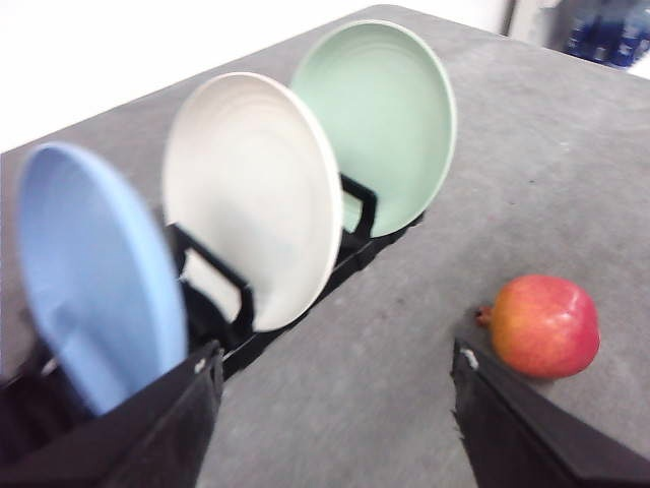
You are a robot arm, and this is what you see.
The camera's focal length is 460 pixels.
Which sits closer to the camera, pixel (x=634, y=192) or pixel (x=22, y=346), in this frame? pixel (x=22, y=346)
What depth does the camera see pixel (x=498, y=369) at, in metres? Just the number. 0.107
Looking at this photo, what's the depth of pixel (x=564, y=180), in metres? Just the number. 0.565
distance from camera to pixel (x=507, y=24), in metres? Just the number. 1.477
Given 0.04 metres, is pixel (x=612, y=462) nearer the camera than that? Nope.
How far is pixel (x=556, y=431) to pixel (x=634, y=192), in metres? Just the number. 0.567
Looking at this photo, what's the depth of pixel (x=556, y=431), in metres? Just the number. 0.083
